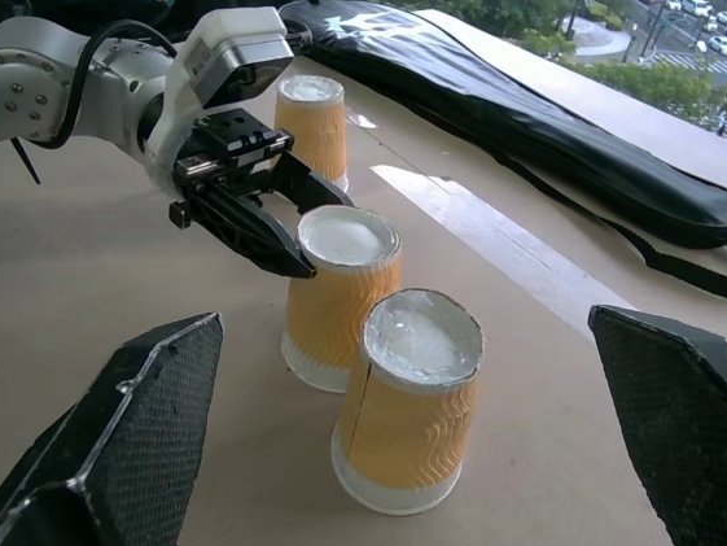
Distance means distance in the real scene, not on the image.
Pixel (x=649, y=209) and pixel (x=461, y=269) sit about 17.2 centimeters from each other.
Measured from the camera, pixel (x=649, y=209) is 41.4 centimeters away.
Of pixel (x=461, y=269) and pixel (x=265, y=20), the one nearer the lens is pixel (x=265, y=20).
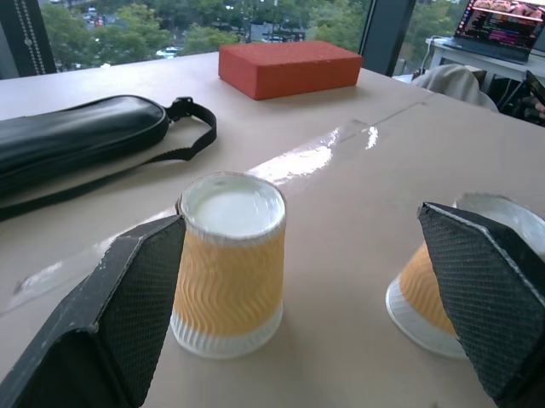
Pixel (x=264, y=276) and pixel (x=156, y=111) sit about 26.3 centimeters from each other.
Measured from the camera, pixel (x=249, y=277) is 16.4 centimeters away.
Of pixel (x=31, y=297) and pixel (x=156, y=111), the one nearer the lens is pixel (x=31, y=297).
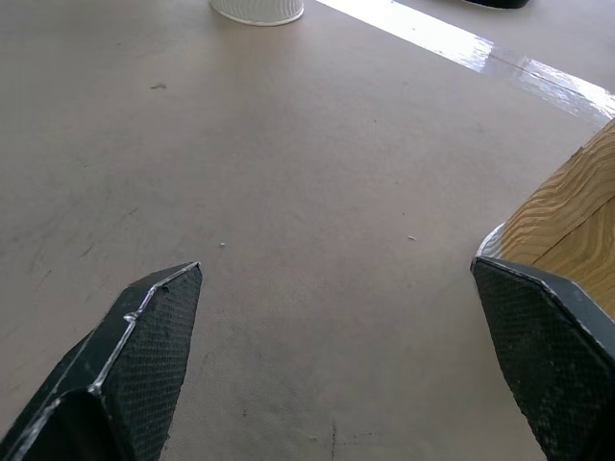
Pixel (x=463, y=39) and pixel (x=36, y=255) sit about 32.2 centimeters from each other.
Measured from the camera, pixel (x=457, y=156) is 20.9 centimeters away.
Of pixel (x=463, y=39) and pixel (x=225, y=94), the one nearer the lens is pixel (x=225, y=94).
